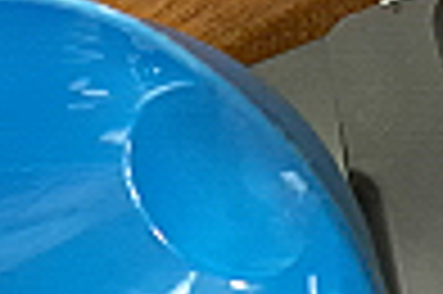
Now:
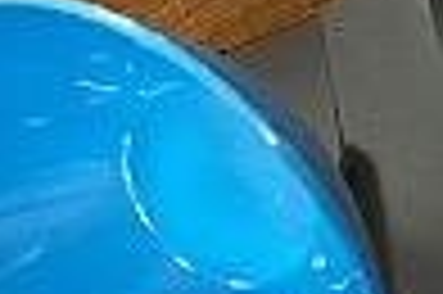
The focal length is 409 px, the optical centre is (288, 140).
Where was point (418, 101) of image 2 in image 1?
[423, 125]
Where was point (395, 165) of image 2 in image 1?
[401, 188]
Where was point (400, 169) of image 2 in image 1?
[405, 192]
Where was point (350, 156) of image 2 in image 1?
[355, 178]
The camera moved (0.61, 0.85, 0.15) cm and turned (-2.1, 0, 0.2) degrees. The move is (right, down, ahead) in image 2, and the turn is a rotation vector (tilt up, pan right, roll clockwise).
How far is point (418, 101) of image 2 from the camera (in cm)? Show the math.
Match in image 1: (423, 125)
Lens distortion: small
Corrected for the turn = (423, 125) rotated by (2.1, 0, -0.2) degrees = (423, 109)
Parallax in y = 109 − 101 = 8 px, too small to triangulate
Estimated depth ≈ 43.5 cm
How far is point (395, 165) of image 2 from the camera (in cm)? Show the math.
Match in image 1: (401, 188)
Lens distortion: small
Corrected for the turn = (401, 188) rotated by (2.1, 0, -0.2) degrees = (401, 172)
Parallax in y = 172 − 165 = 7 px, too small to triangulate
Estimated depth ≈ 43.7 cm
